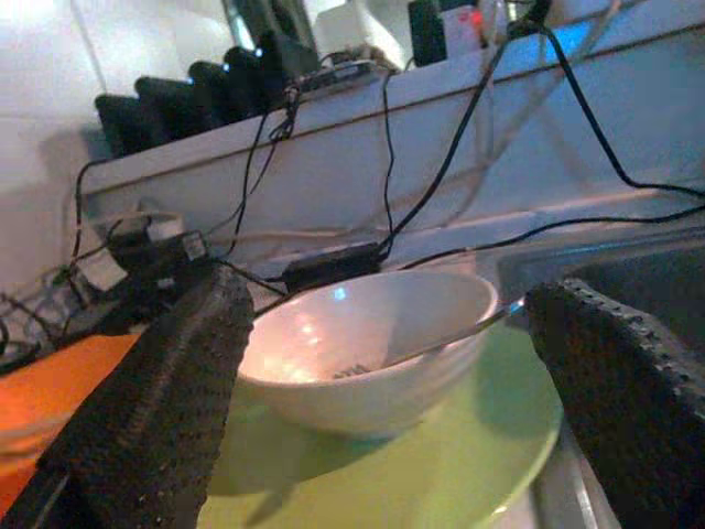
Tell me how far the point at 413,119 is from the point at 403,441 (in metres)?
0.41

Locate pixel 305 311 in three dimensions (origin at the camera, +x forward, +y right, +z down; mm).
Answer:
(330, -38, 35)

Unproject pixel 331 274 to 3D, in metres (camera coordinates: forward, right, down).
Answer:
(0.583, -0.035, 0.014)

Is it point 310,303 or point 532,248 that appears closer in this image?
point 310,303

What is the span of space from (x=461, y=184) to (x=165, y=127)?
0.46 m

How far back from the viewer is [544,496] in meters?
0.20

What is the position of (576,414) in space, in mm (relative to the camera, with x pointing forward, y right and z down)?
(83, 41, 28)

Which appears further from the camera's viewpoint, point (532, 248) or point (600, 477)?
point (532, 248)

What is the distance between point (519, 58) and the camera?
0.49m

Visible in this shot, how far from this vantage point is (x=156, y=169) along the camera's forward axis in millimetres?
661

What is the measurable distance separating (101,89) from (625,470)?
3.118 feet

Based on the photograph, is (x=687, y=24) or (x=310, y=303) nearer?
(x=310, y=303)

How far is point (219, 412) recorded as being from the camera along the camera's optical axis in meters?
0.08

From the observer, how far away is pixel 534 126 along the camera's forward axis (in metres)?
0.52

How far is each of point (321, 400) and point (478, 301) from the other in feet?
0.36

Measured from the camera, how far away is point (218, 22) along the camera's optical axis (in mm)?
1203

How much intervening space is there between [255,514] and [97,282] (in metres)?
0.46

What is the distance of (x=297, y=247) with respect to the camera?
25.41 inches

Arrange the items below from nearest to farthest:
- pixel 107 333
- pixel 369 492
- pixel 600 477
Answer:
pixel 600 477
pixel 369 492
pixel 107 333

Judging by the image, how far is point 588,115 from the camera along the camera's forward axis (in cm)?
44.7

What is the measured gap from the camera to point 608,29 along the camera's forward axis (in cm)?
46.8

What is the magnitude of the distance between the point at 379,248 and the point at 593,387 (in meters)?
0.51

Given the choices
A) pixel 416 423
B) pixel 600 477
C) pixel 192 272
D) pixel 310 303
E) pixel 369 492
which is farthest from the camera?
pixel 192 272
